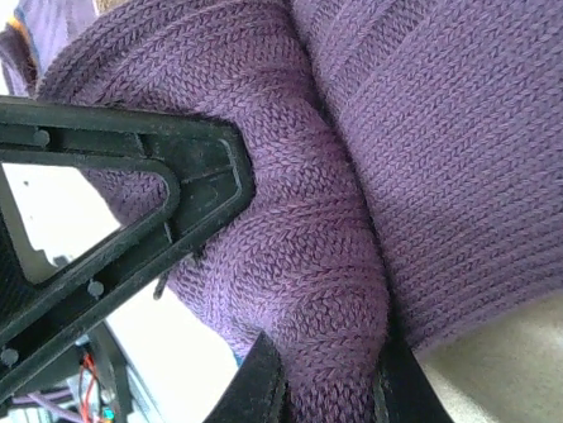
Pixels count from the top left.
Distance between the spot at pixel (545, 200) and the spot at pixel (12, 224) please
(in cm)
about 10.9 centimeters
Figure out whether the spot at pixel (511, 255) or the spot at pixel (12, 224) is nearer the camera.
the spot at pixel (511, 255)
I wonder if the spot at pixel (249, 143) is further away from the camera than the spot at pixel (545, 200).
yes
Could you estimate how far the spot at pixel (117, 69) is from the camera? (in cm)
about 9.4 centimeters
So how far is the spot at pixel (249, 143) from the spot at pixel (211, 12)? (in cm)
about 2.6 centimeters
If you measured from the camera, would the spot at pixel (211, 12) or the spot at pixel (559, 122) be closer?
the spot at pixel (559, 122)
